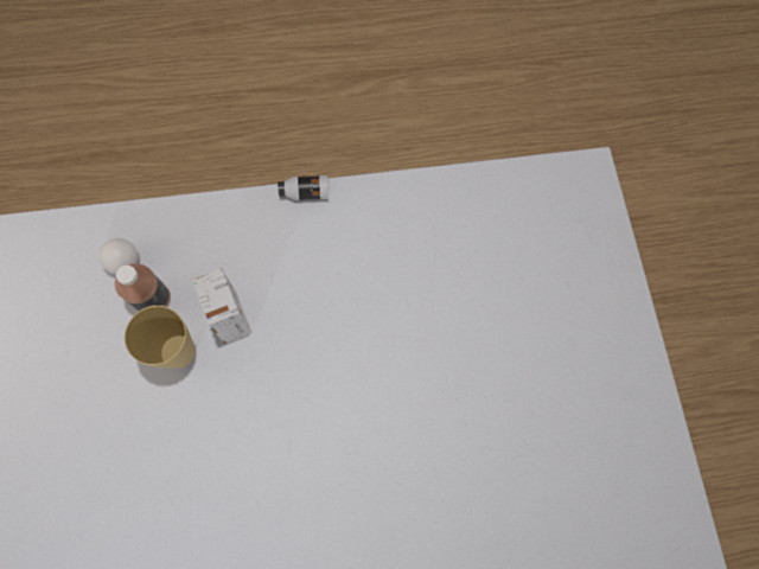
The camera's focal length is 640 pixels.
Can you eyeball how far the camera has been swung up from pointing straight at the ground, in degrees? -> About 17°
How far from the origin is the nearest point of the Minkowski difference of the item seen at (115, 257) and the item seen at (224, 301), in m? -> About 0.15 m
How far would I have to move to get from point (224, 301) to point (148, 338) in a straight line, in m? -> About 0.17 m
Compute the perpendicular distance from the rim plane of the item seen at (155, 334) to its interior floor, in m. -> About 0.14 m
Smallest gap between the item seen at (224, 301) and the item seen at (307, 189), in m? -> About 0.20 m
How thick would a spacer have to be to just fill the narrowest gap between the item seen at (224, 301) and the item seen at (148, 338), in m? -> About 0.03 m
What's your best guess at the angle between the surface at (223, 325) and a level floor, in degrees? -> About 89°
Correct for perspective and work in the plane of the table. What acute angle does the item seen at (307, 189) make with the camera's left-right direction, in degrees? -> About 4°
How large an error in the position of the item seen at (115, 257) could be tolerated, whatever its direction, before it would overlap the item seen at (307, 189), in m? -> About 0.28 m
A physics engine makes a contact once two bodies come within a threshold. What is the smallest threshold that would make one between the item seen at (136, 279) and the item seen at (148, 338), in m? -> About 0.04 m
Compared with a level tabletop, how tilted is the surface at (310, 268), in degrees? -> About 0°
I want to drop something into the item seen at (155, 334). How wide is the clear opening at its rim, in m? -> About 0.09 m
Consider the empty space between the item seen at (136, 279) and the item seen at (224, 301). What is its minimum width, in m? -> About 0.07 m
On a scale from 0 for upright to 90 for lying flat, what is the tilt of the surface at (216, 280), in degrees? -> About 90°
